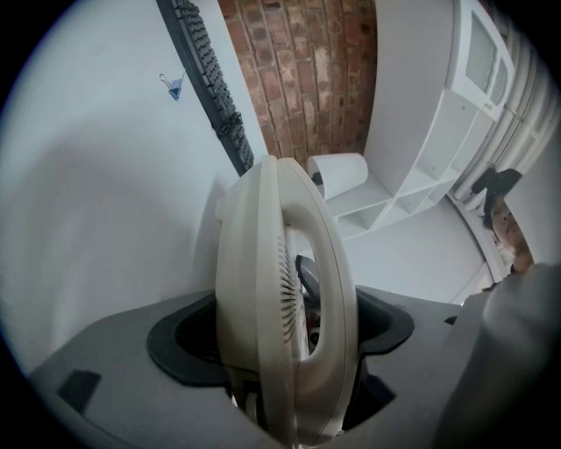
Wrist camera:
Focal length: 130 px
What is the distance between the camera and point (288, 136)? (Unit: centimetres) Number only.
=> 47.0
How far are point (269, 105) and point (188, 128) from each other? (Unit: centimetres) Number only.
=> 37.0
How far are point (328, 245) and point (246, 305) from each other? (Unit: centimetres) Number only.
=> 6.9
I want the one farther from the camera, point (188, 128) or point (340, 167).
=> point (340, 167)
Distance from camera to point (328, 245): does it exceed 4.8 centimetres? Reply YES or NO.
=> YES
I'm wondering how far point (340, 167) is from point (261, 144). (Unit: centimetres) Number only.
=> 26.5
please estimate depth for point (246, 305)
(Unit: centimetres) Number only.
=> 8.0
